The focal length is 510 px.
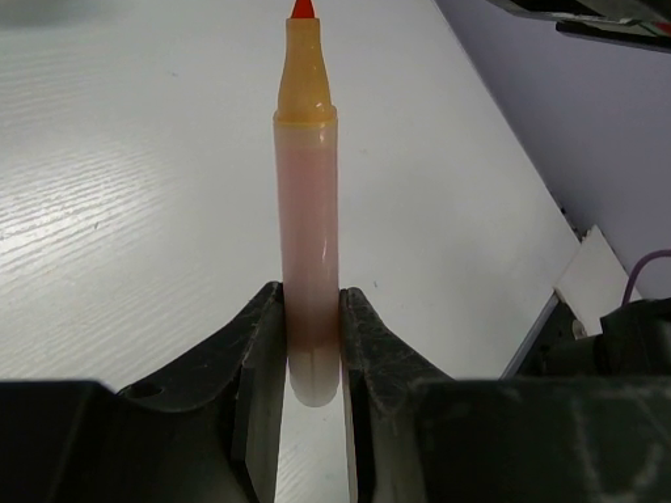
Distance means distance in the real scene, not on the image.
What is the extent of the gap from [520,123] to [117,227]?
0.588m

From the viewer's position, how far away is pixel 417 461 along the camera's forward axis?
0.032m

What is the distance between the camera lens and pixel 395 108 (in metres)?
0.511

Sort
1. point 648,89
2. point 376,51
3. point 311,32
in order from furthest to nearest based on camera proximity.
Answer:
point 648,89 → point 376,51 → point 311,32

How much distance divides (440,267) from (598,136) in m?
0.349

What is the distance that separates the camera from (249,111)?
0.387 m

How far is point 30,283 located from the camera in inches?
10.03

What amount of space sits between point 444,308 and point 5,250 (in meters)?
0.329

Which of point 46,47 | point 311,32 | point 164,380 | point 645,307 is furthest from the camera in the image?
point 645,307

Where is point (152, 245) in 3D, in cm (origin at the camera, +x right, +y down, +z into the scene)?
(-10.8, -0.4, 30.2)

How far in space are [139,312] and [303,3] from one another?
0.225 meters

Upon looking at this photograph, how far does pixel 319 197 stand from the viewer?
0.112m

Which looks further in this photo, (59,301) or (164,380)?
(59,301)

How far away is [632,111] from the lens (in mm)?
621

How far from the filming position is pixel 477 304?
48.2cm

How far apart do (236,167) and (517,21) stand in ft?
1.591

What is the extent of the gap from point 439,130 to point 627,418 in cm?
54.2

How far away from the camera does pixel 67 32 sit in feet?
1.032

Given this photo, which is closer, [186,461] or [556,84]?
[186,461]

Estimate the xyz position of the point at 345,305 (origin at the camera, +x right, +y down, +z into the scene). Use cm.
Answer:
(0.2, 1.3, 12.4)

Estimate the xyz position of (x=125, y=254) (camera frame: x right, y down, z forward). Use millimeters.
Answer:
(-119, 2, 290)

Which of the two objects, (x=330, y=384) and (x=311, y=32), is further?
(x=311, y=32)

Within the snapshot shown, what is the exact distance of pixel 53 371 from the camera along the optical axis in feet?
0.814
